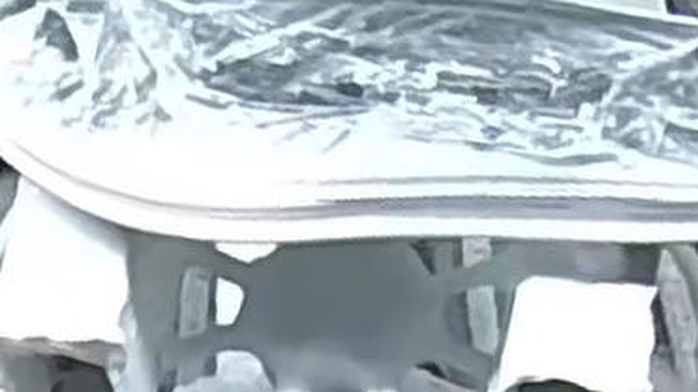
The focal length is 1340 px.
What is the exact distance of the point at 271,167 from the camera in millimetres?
397

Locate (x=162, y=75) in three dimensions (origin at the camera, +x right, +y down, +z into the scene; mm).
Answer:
(-57, -36, 405)

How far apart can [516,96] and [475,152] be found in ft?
0.071

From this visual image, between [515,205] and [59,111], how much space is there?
0.138m

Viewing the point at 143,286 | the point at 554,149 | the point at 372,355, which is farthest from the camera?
the point at 372,355

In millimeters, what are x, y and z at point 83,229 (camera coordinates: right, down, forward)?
(-85, 11, 423)

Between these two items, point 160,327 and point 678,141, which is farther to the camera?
point 160,327

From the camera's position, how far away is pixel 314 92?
1.327 feet

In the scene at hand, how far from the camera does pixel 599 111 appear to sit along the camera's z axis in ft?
1.291

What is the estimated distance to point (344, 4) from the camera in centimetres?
42.9

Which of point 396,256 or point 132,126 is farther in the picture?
point 396,256

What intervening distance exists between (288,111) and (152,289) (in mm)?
90

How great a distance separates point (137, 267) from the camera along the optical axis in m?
0.427

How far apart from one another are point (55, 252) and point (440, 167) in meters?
0.124

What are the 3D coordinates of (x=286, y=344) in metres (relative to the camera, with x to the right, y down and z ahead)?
(-0.023, 0.054, 0.482)

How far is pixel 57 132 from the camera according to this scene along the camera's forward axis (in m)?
0.397

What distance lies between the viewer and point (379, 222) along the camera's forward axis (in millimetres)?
399

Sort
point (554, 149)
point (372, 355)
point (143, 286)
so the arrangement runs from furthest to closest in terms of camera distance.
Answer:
point (372, 355) > point (143, 286) > point (554, 149)

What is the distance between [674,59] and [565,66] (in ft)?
0.106

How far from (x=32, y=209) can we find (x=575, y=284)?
0.574ft

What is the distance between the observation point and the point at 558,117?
0.394 metres

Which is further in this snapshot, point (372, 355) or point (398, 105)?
point (372, 355)

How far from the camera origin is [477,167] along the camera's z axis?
39.4 cm
